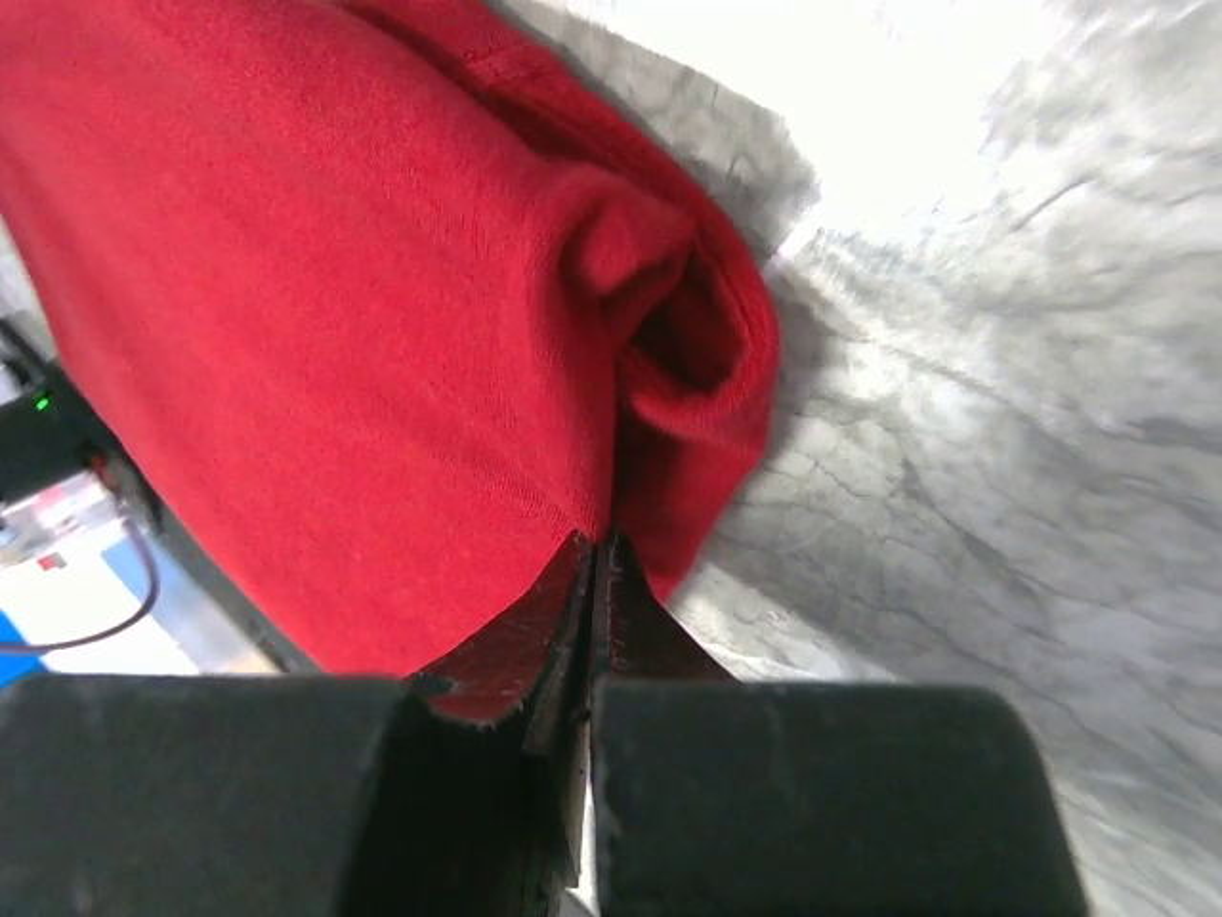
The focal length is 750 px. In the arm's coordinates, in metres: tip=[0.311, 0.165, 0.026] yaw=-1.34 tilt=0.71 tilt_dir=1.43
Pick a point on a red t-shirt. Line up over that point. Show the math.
Red t-shirt: at (325, 325)
Spot straight below the gripper: (640, 514)
Offset right in the image ~ -0.071 m
Offset up in the image ~ 0.029 m
Image right, in the arm's axes = (cos(yaw), sin(yaw)) = (cos(-1.34), sin(-1.34)) = (0.229, -0.973)
Image up, in the arm's axes = (-sin(yaw), cos(yaw)) = (0.973, 0.229)
Move = offset right * image right + offset up * image up = -0.071 * (0.229, -0.973) + 0.029 * (0.973, 0.229) = (0.012, 0.076) m
Target = tip + move = (0.311, 0.165) + (0.012, 0.076) = (0.323, 0.241) m
Length of the move = sqrt(0.012**2 + 0.076**2) = 0.077 m
Lined up before moving (within 0.02 m)? 0.077 >= 0.02, so no
